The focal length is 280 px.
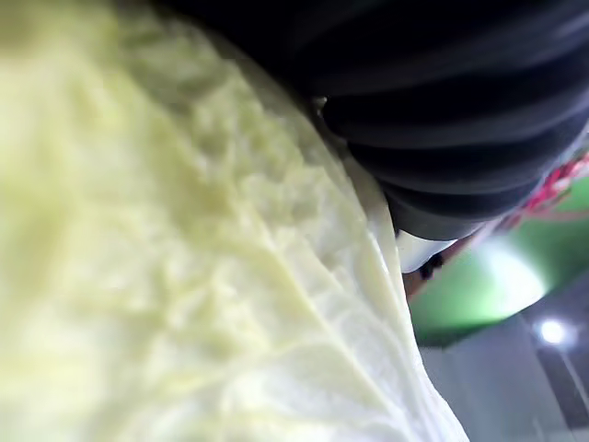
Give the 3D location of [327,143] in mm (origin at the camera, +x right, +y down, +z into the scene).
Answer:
(8, -25, 80)

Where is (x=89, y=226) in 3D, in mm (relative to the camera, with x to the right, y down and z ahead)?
(-28, 0, 37)

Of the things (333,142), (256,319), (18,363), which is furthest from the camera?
(333,142)

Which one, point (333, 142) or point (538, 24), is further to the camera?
point (333, 142)

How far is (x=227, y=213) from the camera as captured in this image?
4.7cm

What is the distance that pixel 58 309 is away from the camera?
35 mm

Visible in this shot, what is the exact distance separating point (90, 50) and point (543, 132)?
0.230 ft

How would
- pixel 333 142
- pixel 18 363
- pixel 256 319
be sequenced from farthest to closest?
pixel 333 142 > pixel 256 319 > pixel 18 363

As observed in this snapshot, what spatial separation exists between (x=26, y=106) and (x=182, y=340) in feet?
0.131

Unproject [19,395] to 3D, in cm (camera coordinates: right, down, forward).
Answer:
(-3.3, 1.9, 3.1)

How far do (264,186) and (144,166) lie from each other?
27mm

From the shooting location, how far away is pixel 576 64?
3.2cm

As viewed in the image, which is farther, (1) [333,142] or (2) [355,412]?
(1) [333,142]

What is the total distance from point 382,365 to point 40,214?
71 millimetres

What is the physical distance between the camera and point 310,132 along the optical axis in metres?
0.072

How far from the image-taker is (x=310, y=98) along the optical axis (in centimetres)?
7.7

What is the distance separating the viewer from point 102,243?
3.8 cm

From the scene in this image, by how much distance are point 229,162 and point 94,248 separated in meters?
0.026

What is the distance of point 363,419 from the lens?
0.061m

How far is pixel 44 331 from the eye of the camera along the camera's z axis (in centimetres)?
3.3

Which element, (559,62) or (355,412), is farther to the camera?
(355,412)

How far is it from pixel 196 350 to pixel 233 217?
2.1 centimetres

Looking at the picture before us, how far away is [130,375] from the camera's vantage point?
0.037 meters
